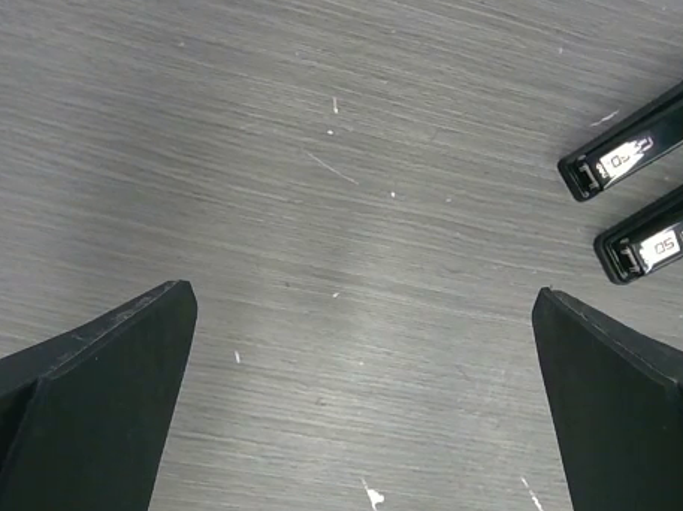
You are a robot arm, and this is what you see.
Estimate the distance from the camera to the surface at column 541, row 257.
Options: 188 mm | 383 mm
383 mm
How far from the camera would you say the surface at column 24, row 381 is?
Options: 60 mm | 85 mm
85 mm
Camera-to-surface at column 359, row 438 range?
Options: 141 mm | 367 mm | 227 mm
367 mm
Camera distance of the surface at column 493, row 389?
Options: 674 mm | 211 mm | 377 mm
377 mm
How far does the surface at column 136, row 103 sit from the surface at column 24, row 381?
Options: 139 mm | 648 mm | 1401 mm | 300 mm
300 mm
How far apart are the surface at column 541, row 257 and the surface at column 492, row 29 in real space, point to point?
Options: 157 mm | 105 mm | 71 mm
157 mm
Find the distance between the surface at column 492, row 29 and the camera.
Options: 1548 mm | 381 mm | 768 mm
381 mm
